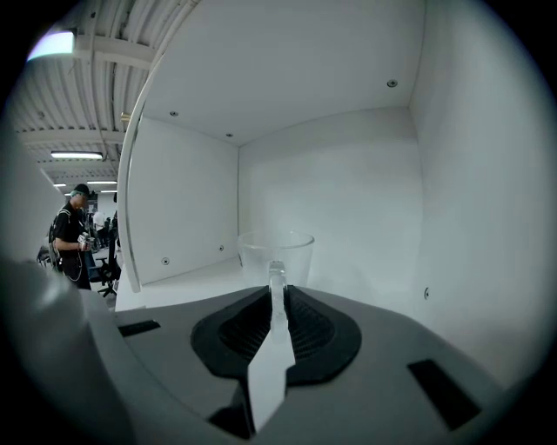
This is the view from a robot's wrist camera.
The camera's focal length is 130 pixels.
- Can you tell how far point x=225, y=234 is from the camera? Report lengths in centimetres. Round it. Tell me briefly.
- 31 cm, roughly.
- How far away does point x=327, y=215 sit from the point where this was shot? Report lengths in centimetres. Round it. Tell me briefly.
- Somewhere near 22 cm.
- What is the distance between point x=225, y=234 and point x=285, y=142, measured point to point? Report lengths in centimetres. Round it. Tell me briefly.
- Straight line: 25 cm.
